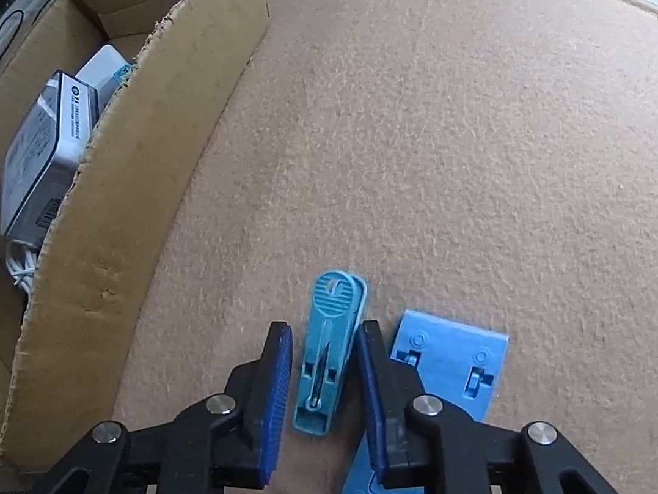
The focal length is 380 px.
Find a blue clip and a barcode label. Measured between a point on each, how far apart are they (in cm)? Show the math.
Blue clip: pixel (339, 292), depth ≈ 12.3 cm
Barcode label: pixel (47, 212), depth ≈ 13.6 cm
Gap in the image plane ≈ 13.2 cm
Depth gap = 13.6 - 12.3 = 1.3 cm
Distance = √(gap in the image plane² + depth gap²) = √(13.2² + 1.3²) = 13.3 cm
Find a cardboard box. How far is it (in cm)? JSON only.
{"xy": [38, 375], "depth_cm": 9.0}
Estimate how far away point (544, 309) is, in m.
0.12
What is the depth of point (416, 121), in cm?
15.0
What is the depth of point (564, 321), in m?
0.11
